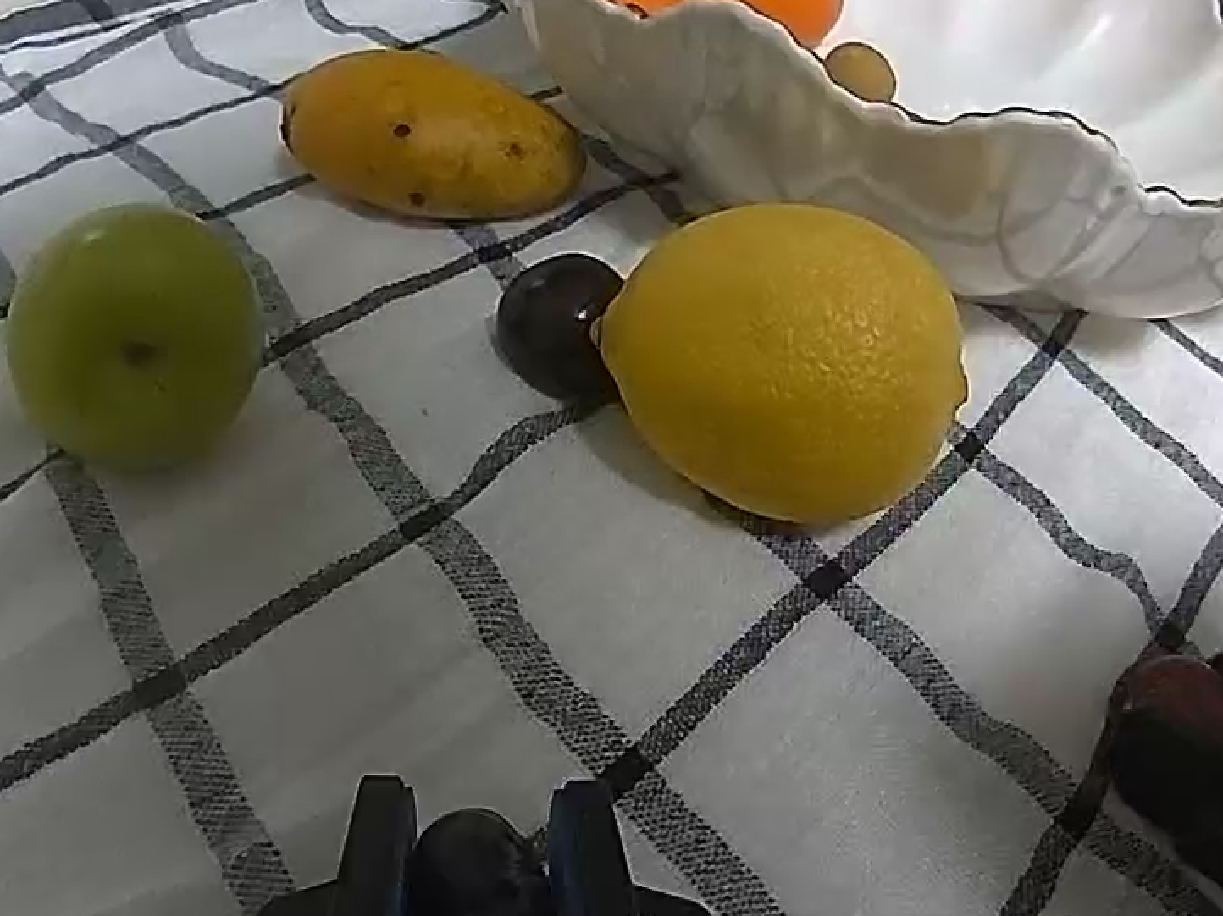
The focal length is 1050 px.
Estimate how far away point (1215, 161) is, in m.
0.268
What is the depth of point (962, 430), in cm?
20.6
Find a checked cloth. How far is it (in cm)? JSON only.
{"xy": [190, 684], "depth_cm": 16.1}
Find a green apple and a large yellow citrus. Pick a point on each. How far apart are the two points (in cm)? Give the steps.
Green apple: pixel (134, 337), depth ~ 16.8 cm
Large yellow citrus: pixel (786, 358), depth ~ 15.4 cm
Difference across the image ~ 10.6 cm
Depth difference = 16.8 - 15.4 = 1.4 cm
Total distance = sqrt(difference across the image**2 + depth difference**2) = sqrt(10.6**2 + 1.4**2) = 10.7 cm
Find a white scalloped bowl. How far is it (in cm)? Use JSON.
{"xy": [1003, 193], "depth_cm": 17.2}
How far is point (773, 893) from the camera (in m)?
0.140
